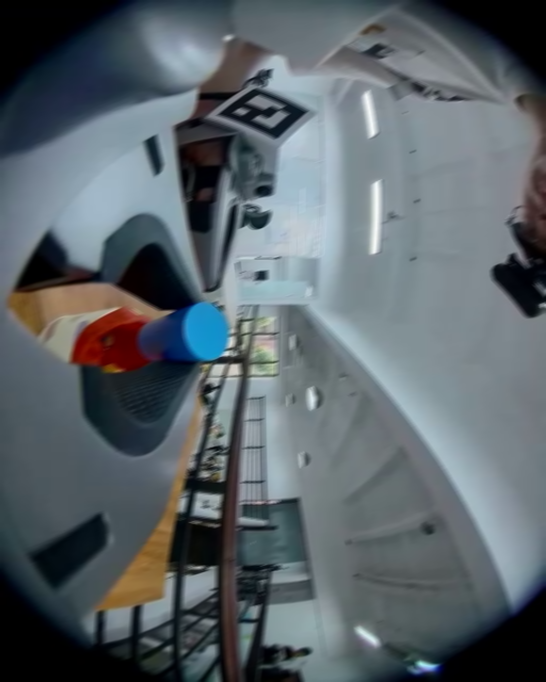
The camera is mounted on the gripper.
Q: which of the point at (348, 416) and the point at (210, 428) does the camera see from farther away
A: The point at (348, 416).
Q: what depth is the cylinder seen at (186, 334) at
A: 0.06 m.
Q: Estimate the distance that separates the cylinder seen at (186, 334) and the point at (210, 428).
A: 1.24 m.
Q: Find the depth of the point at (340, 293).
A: 3.67 m.
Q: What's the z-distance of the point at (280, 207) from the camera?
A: 2.87 m.
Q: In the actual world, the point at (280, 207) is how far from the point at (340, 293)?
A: 2.36 m.
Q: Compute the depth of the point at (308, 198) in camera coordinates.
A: 2.83 m.
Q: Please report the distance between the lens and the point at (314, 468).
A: 5.07 m.
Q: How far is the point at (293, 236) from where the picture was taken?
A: 3.14 m.
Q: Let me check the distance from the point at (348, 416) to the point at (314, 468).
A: 2.82 m.
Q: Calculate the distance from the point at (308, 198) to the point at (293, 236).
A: 0.92 m.
